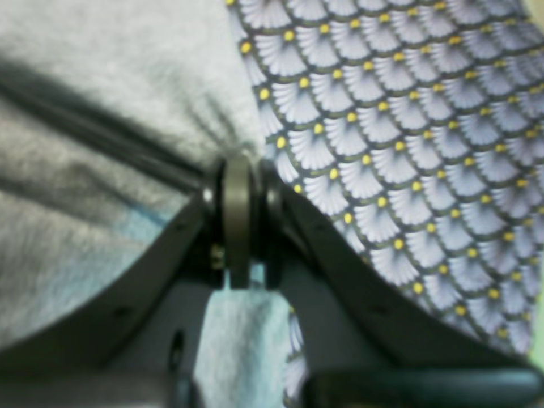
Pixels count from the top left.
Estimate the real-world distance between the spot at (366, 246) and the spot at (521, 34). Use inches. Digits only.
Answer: 9.3
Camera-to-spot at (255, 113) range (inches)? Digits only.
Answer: 6.3
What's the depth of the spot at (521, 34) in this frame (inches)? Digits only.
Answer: 10.5
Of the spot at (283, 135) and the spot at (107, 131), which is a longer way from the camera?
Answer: spot at (283, 135)
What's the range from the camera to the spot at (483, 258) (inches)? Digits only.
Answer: 8.5
